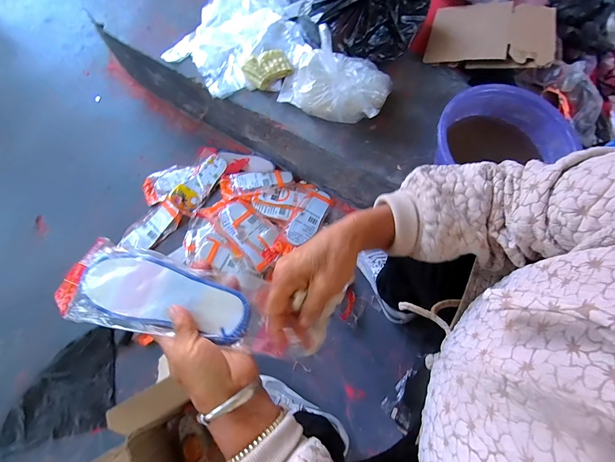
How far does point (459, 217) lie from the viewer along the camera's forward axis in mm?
283

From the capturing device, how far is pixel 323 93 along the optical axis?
0.623m

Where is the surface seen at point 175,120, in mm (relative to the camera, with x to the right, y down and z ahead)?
(-401, -335, 899)

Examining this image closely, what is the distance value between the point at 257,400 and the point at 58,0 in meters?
1.428

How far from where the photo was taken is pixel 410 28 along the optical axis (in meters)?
0.737

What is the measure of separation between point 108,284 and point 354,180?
57.1cm

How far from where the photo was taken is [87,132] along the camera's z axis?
0.955 meters

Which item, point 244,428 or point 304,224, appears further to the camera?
point 304,224

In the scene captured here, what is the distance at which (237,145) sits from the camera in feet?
2.882

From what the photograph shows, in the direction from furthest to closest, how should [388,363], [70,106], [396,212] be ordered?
1. [70,106]
2. [388,363]
3. [396,212]

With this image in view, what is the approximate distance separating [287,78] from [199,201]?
0.394m

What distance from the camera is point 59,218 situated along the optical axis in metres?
0.896

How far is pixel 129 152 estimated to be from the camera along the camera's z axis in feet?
3.078

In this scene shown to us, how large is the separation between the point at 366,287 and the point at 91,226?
0.853 metres

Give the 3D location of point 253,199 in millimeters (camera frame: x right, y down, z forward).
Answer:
(-145, -85, 800)

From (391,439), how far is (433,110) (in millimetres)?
792

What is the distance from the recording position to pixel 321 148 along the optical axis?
2.292ft

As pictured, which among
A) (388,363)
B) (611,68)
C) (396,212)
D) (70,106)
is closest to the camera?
(396,212)

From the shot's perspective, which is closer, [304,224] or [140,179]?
[304,224]

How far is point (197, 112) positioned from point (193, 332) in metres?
0.761

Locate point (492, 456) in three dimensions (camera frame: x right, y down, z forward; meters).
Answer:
(0.114, 0.140, 0.184)

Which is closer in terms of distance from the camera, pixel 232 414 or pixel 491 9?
pixel 232 414

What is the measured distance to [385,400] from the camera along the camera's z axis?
688mm
